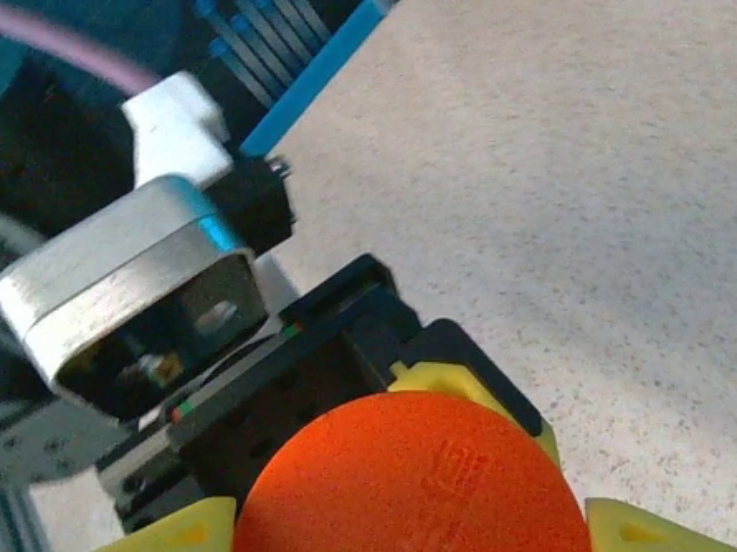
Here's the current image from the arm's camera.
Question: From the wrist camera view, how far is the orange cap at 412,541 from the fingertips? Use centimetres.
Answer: 1.2

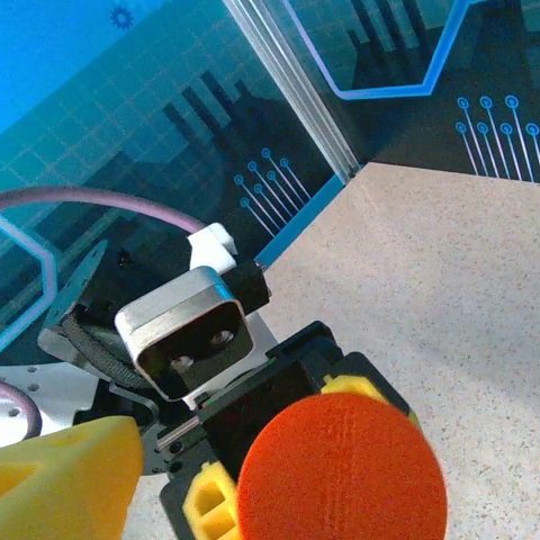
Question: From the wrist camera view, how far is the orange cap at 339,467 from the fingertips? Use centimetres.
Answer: 1.4

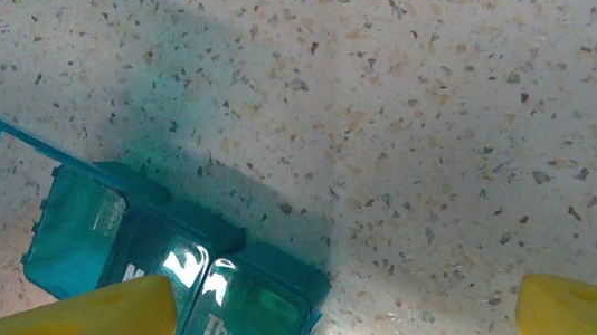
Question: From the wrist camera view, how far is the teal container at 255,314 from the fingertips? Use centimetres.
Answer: 2.9

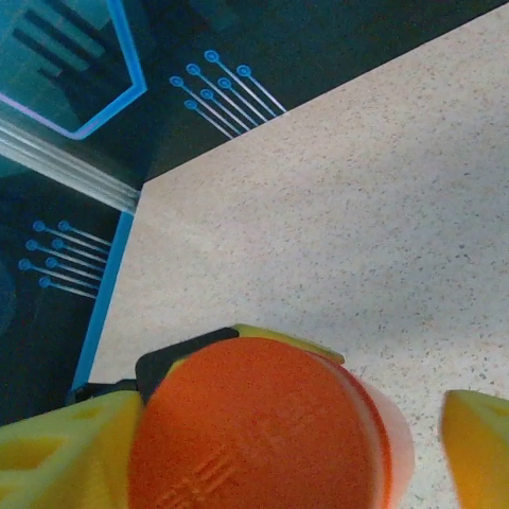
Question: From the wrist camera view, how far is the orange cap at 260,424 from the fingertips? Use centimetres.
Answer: 1.6

